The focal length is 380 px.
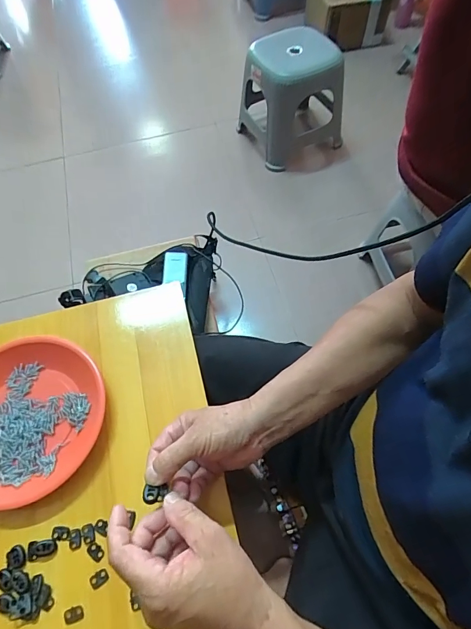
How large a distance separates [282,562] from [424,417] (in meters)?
0.597

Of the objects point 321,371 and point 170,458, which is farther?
point 321,371

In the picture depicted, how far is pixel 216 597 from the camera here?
275 mm

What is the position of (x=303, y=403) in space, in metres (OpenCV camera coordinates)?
(0.070, 0.090, 0.384)

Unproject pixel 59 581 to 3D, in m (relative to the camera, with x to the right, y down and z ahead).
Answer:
(-0.179, 0.270, 0.382)

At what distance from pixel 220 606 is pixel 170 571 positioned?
4.4 centimetres

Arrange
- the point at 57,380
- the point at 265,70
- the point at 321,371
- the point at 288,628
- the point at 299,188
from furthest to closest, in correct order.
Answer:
the point at 299,188, the point at 265,70, the point at 57,380, the point at 321,371, the point at 288,628

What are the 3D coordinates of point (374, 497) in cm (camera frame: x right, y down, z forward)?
(13.1, 17.1, 35.4)

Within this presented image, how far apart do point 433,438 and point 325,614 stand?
0.901ft

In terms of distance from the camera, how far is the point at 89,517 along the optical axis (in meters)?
0.408

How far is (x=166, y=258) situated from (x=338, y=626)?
67.6cm

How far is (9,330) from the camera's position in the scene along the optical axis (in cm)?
51.5

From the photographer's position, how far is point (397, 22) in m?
1.893

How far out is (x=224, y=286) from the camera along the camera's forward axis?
1111 millimetres

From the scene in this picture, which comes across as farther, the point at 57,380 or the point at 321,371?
the point at 57,380

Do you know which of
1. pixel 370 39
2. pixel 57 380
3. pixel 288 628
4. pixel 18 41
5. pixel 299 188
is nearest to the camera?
pixel 288 628

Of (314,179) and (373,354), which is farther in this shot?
(314,179)

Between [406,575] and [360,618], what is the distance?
13.4 cm

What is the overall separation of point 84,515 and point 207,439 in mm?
183

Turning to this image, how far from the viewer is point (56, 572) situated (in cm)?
38.6

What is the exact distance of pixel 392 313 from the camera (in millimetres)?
406

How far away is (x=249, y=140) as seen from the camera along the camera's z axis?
1532mm

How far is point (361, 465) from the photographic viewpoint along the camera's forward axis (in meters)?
0.372
